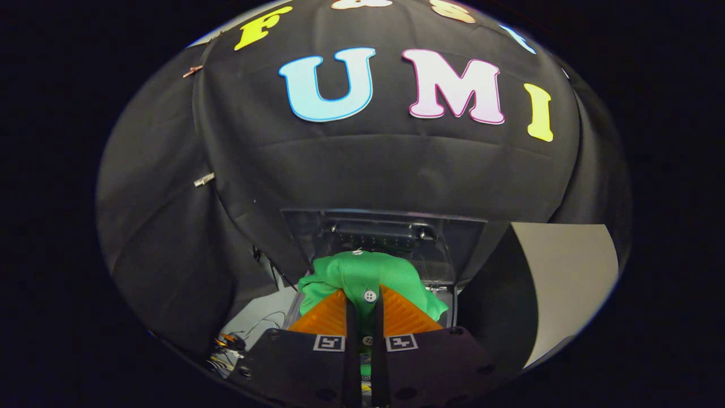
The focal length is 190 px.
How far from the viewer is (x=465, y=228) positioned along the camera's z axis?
0.913 ft

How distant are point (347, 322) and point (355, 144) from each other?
1.991ft

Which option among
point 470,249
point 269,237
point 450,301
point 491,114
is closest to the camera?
point 470,249

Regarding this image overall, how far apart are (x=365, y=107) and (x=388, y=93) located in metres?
0.096

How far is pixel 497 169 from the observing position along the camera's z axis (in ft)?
1.881

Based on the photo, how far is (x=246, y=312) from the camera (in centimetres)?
95.3

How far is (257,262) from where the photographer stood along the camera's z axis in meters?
1.035

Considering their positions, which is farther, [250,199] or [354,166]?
[250,199]

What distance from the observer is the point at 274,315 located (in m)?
0.960

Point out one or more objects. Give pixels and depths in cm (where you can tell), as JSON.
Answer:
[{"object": "green garment", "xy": [362, 275]}, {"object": "pale panel", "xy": [566, 277]}, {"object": "white button", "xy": [370, 296], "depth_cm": 12.1}]

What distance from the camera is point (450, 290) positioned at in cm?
36.8

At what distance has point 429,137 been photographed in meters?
0.551

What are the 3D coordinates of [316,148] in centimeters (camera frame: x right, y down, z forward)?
(-18.1, -26.0, 61.0)

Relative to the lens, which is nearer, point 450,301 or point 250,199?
point 450,301

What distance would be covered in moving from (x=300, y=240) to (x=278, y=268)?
965mm

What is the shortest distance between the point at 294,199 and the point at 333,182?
0.686 feet

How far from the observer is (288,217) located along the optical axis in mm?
350

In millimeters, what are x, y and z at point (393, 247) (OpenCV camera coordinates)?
(48, 76, 330)
